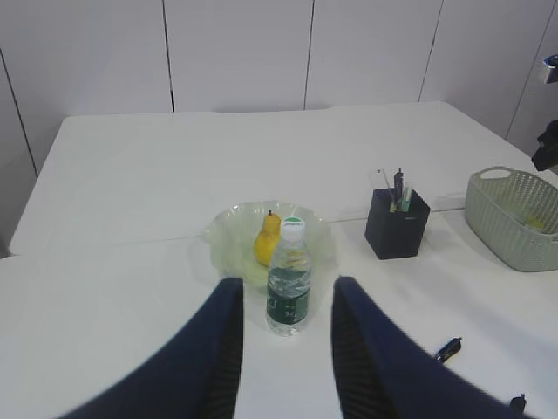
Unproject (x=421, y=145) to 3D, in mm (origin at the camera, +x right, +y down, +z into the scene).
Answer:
(382, -134, 1160)

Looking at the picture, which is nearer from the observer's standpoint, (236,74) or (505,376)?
(505,376)

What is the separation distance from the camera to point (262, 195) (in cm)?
91.4

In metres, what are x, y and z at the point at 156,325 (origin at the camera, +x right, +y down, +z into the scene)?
(-0.176, 0.186, 0.616)

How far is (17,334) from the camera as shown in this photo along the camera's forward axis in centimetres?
59.4

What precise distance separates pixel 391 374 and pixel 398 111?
4.469 feet

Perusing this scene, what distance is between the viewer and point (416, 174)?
3.368 ft

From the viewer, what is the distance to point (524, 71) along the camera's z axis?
142.8 cm

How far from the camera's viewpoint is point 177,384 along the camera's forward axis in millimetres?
70

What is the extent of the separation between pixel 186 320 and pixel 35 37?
86.8cm

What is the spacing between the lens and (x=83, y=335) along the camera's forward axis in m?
0.60

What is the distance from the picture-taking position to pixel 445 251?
78.4cm

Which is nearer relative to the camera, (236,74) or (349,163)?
(349,163)

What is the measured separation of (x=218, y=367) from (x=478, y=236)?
0.84m

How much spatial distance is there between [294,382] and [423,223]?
344 millimetres

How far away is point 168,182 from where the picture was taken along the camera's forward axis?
0.95m

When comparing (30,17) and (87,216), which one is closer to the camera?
(87,216)
